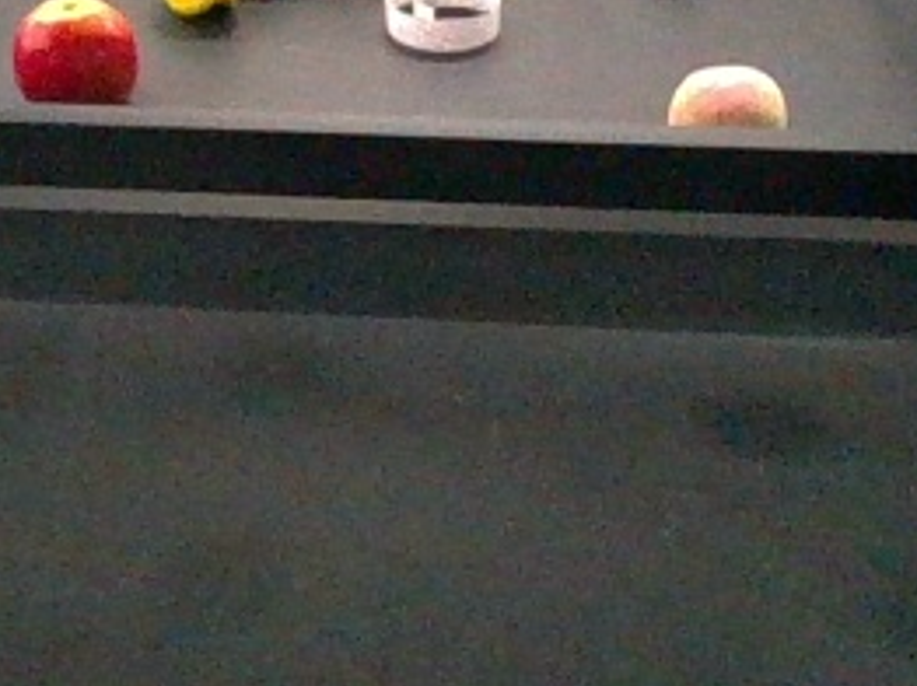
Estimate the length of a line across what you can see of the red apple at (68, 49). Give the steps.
Real span ~ 8.8 cm
Edges: (15, 49), (134, 49)
Span in the image = 134 - 15 = 119 px
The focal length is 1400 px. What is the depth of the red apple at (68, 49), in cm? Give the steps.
Depth = focal length * real span / span in the image = 1400 * 8.8 / 119 = 103.5 cm
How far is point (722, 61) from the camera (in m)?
1.094
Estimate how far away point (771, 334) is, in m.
0.795
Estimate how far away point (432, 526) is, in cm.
68.2
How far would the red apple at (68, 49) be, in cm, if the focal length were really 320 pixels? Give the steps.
Depth = focal length * real span / span in the image = 320 * 8.8 / 119 = 23.7 cm
